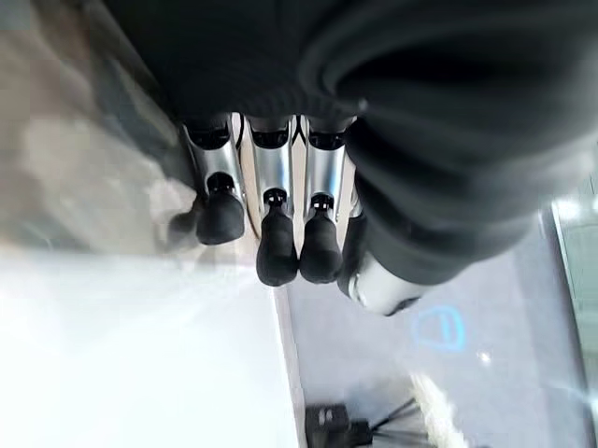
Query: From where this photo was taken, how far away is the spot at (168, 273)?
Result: about 10.2 centimeters
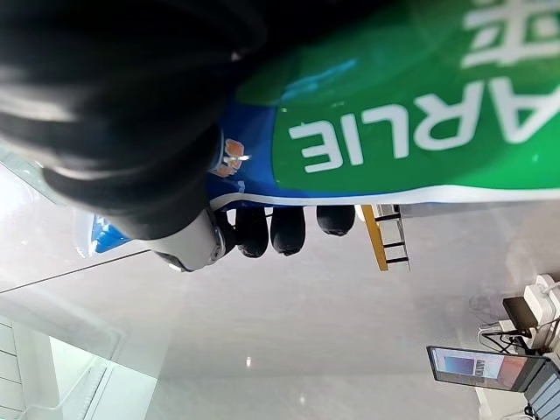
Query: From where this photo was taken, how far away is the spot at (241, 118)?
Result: about 8.1 centimeters
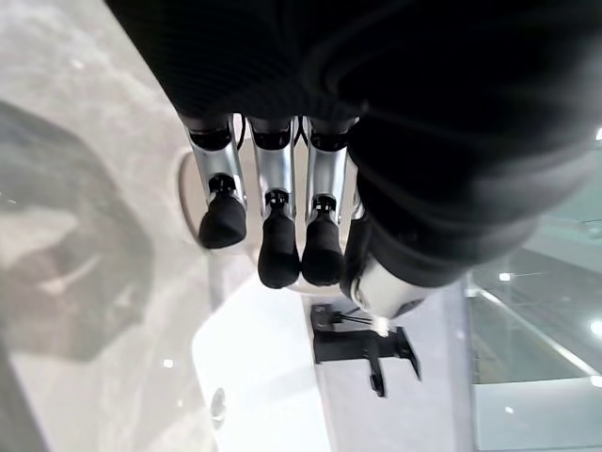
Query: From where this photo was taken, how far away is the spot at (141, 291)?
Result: about 15.6 centimeters
